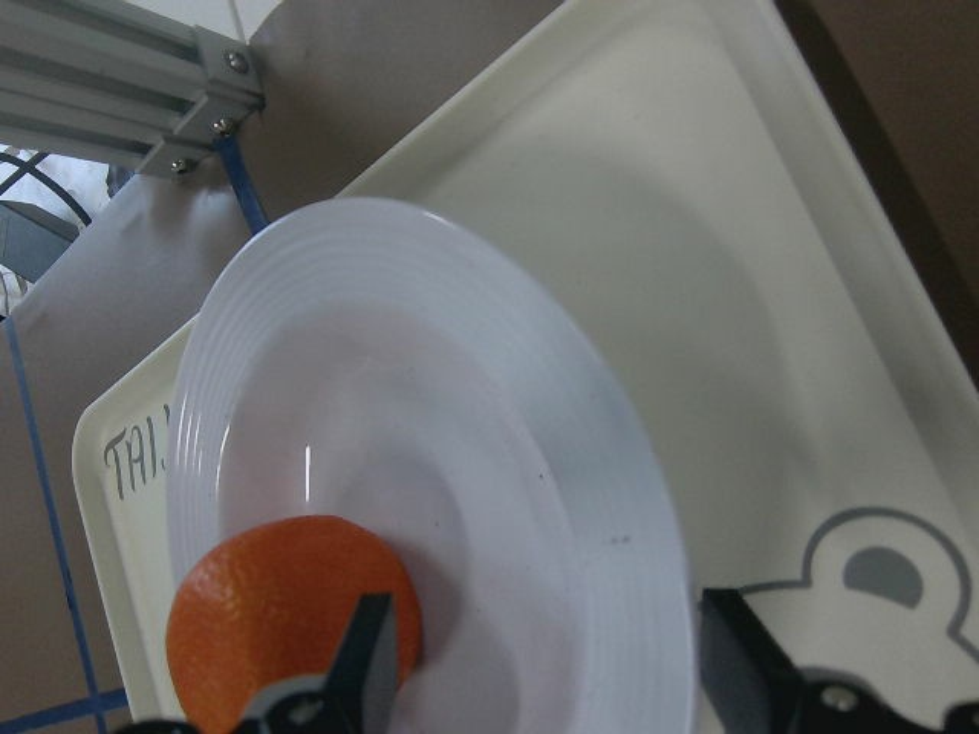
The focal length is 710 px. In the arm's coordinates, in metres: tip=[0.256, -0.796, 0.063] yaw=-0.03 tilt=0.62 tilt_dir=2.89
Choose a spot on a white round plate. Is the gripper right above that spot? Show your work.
White round plate: at (383, 375)
Where the gripper would land: (594, 601)
Gap right in the image ≈ -0.085 m
Gap up in the image ≈ 0.059 m
Image right, in the arm's axes = (cos(yaw), sin(yaw)) = (cos(-0.03), sin(-0.03)) = (1.000, -0.030)
Image up, in the arm's axes = (-sin(yaw), cos(yaw)) = (0.030, 1.000)
Move = gap right · image right + gap up · image up = -0.085 · (1.000, -0.030) + 0.059 · (0.030, 1.000) = (-0.083, 0.062) m
New position = tip + move = (0.256, -0.796) + (-0.083, 0.062) = (0.173, -0.734) m
Length of the move = √((-0.083)² + 0.062²) = 0.104 m
Lined up (within 0.02 m)? 0.104 ≥ 0.02, so no
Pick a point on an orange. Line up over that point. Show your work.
Orange: at (263, 607)
Where the gripper would land: (594, 601)
Gap right in the image ≈ -0.085 m
Gap up in the image ≈ -0.007 m
Image right, in the arm's axes = (cos(yaw), sin(yaw)) = (cos(-0.03), sin(-0.03)) = (1.000, -0.030)
Image up, in the arm's axes = (-sin(yaw), cos(yaw)) = (0.030, 1.000)
Move = gap right · image right + gap up · image up = -0.085 · (1.000, -0.030) + (-0.007) · (0.030, 1.000) = (-0.085, -0.004) m
New position = tip + move = (0.256, -0.796) + (-0.085, -0.004) = (0.171, -0.800) m
Length of the move = √((-0.085)² + (-0.004)²) = 0.085 m
Lined up before moving (within 0.02 m)? 0.085 ≥ 0.02, so no
